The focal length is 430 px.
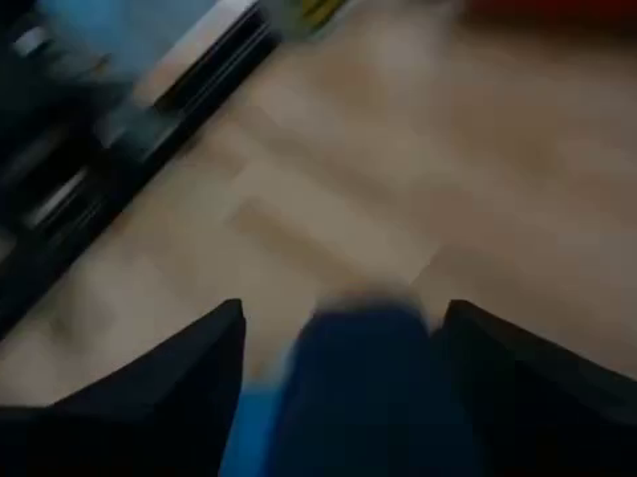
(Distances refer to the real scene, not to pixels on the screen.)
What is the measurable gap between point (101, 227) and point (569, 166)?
0.432m

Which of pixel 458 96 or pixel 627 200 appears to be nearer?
pixel 627 200

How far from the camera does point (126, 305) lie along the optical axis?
0.383 m

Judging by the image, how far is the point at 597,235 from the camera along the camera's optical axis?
0.259 meters

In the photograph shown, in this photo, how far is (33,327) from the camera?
41.9cm

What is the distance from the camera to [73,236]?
1.447 ft

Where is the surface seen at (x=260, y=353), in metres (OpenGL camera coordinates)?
(-0.042, -0.083, -0.307)

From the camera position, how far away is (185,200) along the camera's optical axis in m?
0.424

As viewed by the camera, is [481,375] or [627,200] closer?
[481,375]

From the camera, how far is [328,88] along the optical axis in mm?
424

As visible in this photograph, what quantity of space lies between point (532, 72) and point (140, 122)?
0.392m

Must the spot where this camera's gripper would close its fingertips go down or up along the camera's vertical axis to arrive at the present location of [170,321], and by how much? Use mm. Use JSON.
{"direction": "down", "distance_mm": 50}

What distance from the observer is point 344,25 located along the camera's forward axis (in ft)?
1.523

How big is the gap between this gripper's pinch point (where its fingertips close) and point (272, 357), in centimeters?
20.7

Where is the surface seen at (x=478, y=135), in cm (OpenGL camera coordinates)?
(12.0, 7.7, -32.7)

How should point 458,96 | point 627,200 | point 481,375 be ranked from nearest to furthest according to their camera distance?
point 481,375 → point 627,200 → point 458,96

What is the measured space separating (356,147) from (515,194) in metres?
0.135

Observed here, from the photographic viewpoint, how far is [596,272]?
0.250m

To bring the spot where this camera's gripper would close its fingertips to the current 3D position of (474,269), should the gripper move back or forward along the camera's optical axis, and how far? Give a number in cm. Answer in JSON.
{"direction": "forward", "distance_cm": 16.9}

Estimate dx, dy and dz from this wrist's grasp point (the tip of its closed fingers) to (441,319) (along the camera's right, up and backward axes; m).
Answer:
(0.069, -0.032, -0.160)

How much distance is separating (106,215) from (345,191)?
0.269 m

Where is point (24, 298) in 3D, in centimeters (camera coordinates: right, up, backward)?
(-30.6, -6.3, -43.2)

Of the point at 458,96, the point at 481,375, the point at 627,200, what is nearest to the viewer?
the point at 481,375

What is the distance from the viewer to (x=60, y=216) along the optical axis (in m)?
0.454

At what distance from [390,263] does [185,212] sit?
217 millimetres

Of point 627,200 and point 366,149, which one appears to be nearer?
point 627,200

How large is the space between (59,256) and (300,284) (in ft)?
0.933
